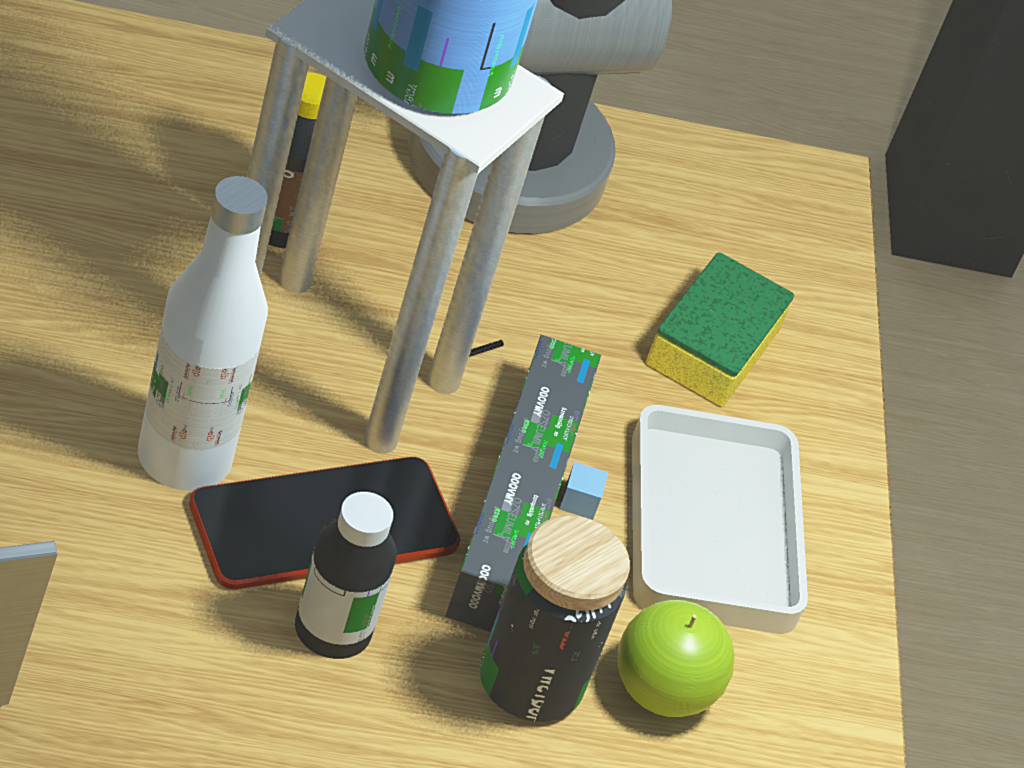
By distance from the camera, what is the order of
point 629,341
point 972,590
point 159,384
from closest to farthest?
point 159,384
point 629,341
point 972,590

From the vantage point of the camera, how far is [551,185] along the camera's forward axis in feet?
6.580

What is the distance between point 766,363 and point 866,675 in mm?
260

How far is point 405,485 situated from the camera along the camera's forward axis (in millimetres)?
1833

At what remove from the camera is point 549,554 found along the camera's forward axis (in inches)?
65.59

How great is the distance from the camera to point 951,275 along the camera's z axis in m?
3.326

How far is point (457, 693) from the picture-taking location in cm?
174.5

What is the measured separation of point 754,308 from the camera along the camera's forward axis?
1.966 meters

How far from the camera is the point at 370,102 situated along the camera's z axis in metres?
1.685

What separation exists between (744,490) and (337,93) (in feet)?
1.227

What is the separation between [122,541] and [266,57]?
18.09 inches

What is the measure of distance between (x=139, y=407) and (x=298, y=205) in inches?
6.62

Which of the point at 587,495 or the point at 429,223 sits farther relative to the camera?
the point at 587,495

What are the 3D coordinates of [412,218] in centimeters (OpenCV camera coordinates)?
(-6.9, -11.4, 200.4)

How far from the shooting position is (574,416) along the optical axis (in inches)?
72.84

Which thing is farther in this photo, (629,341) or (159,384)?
(629,341)

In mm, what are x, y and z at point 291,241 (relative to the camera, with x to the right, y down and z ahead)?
(-144, -93, 1904)
